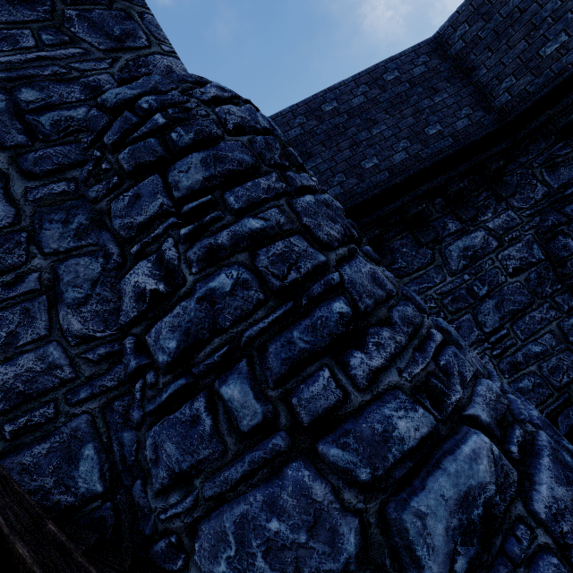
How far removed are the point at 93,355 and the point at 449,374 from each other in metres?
2.84

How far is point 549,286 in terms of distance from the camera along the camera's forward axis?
5.61 meters

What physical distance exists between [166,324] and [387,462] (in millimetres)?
1756

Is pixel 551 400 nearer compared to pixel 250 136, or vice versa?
pixel 250 136

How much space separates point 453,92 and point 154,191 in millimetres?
6559

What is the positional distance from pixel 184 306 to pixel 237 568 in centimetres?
164

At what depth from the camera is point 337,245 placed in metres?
2.65

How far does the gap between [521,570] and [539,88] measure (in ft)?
24.3

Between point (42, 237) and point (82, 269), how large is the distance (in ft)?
1.47

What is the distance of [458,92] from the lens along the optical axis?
5.94m

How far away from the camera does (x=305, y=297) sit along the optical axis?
223cm

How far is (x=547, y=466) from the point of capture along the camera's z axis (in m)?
2.00

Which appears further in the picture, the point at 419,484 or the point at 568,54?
the point at 568,54

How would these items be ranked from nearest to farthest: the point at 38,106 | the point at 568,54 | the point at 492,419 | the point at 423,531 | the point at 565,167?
the point at 423,531, the point at 492,419, the point at 38,106, the point at 568,54, the point at 565,167

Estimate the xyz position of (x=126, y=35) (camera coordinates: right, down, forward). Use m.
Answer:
(-1.93, -3.03, 3.46)

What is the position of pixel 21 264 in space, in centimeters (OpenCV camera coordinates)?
(-220, -18, 238)

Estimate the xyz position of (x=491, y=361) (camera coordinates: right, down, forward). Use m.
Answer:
(3.80, 1.39, 5.32)

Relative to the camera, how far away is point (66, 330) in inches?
90.4

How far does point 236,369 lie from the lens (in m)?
1.97

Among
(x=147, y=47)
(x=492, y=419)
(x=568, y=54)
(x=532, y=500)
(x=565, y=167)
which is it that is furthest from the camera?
(x=565, y=167)

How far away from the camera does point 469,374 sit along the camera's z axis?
2338 mm

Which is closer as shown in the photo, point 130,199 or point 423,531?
point 423,531

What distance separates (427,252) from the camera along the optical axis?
5.75 metres
